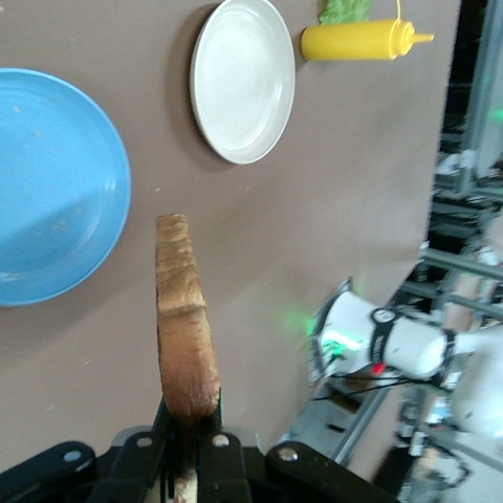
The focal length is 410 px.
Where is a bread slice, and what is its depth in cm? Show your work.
Position in the image: (189, 371)
Opposite edges: (157, 323), (206, 316)
Span in the image = √((206 − 157)² + (323 − 316)²) = 49 px
Real span ≈ 1.7 cm
Distance = focal length × real span ÷ span in the image = 410 × 1.7 ÷ 49 = 14.2 cm
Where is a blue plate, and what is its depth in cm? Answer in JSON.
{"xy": [7, 180], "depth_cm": 34.6}
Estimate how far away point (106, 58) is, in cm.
39.5
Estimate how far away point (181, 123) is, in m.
0.487
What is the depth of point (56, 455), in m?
0.109
